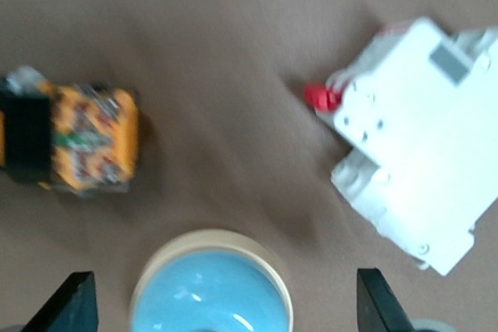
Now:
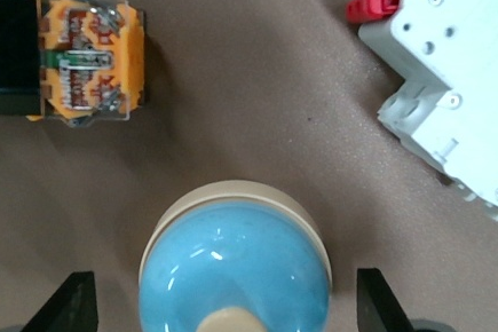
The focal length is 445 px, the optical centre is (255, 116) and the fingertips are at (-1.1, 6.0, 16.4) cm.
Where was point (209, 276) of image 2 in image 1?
[190, 314]
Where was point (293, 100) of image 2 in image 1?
[261, 163]
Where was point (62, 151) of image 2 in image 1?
[67, 207]
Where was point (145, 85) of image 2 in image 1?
[139, 154]
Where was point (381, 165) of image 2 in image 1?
[333, 217]
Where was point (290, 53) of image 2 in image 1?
[258, 125]
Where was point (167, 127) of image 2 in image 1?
[156, 186]
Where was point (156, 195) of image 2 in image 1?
[146, 241]
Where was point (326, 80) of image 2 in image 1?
[288, 147]
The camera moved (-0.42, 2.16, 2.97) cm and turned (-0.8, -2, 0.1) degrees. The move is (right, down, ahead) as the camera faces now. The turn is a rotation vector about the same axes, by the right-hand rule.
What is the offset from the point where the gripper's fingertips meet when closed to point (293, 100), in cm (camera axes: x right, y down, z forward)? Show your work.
Match in image 1: (261, 163)
Lens distortion: small
Without the rotation = (261, 163) rotated by (0.8, 2, -0.1) degrees = (277, 157)
Shift in y = 157 - 100 = 57 px
Pixels from centre = 157 - 116 = 41 px
Depth = (focal length · move down - pixels from centre · move ahead) / shift = (445 · 2.16 - 41 · 2.97) / 57 = (961.2 - 121.77) / 57 = 839.43 / 57 = 14.7 cm
Right of the camera = (x - centre x) · depth / focal length = (293 - 255) · 14.7 / 445 = 1.3 cm
Down from the camera = (y - centre y) · depth / focal length = (100 - 116) · 14.7 / 445 = -0.5 cm
Offset = (right, down, depth) - fingertips = (1.3, -0.5, 14.7) - (-1.1, 6.0, 16.4) = (2.4, -6.5, -1.7) cm
Would the fingertips close on that exact spot? no
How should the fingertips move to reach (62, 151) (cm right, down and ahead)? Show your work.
Match in image 1: (67, 207)
Lens distortion: small
Without the rotation = (67, 207) rotated by (0.8, 2, -0.1) degrees = (86, 200)
Shift in y = 200 - 151 = 49 px
Pixels from centre = 200 - 116 = 84 px
Depth = (focal length · move down - pixels from centre · move ahead) / shift = (445 · 2.16 - 84 · 2.97) / 49 = (961.2 - 249.48) / 49 = 711.72 / 49 = 14.5 cm
Right of the camera = (x - centre x) · depth / focal length = (62 - 255) · 14.5 / 445 = -6.3 cm
Down from the camera = (y - centre y) · depth / focal length = (151 - 116) · 14.5 / 445 = 1.1 cm
Offset = (right, down, depth) - fingertips = (-6.3, 1.1, 14.5) - (-1.1, 6.0, 16.4) = (-5.2, -4.9, -1.9) cm
Would the fingertips close on that exact spot? no
